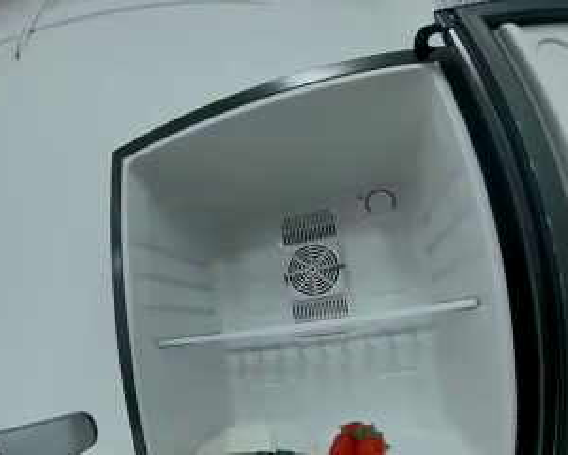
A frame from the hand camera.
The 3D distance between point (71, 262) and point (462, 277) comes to 77.8 cm.
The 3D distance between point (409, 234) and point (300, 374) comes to 28.2 cm.
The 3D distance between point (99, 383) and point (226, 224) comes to 46.6 cm.
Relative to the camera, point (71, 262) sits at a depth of 60.4 cm.
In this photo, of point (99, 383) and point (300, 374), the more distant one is point (99, 383).
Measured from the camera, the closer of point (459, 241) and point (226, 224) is point (459, 241).
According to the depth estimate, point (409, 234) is 43.0 cm from the camera.
